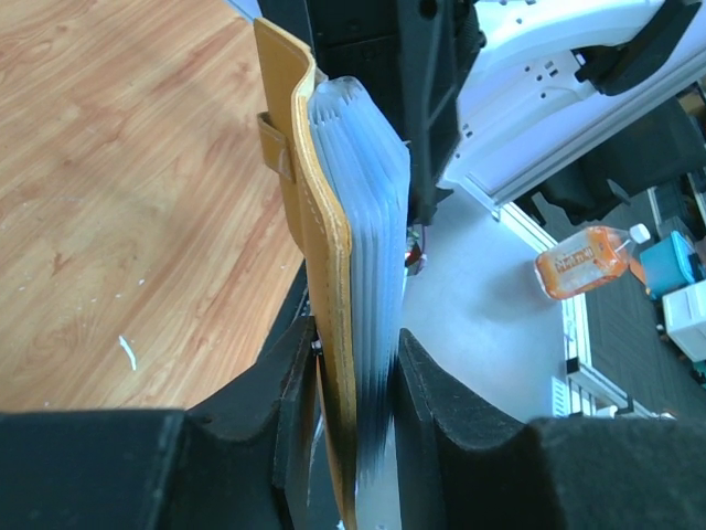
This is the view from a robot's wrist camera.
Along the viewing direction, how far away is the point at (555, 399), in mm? Estimated at 793 mm.
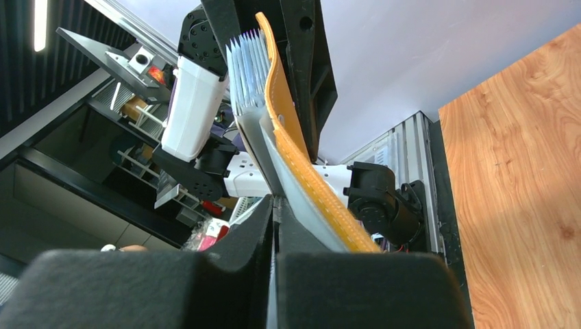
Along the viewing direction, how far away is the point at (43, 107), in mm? Estimated at 3553 mm.
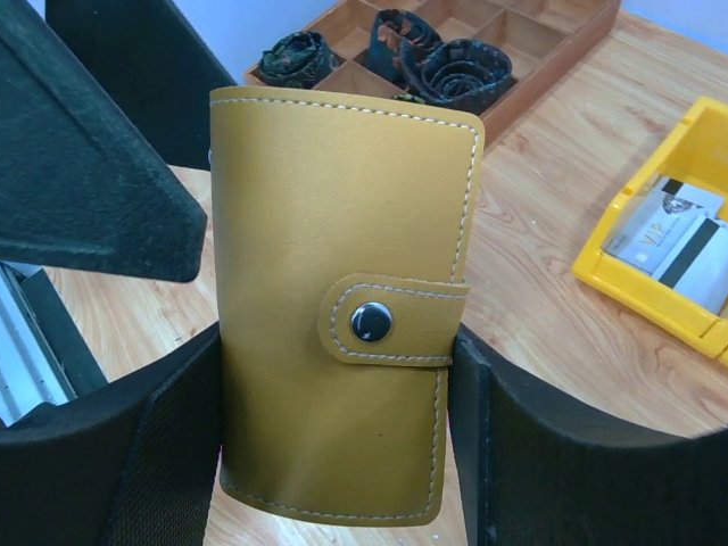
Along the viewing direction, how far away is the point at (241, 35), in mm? Estimated at 564 mm.
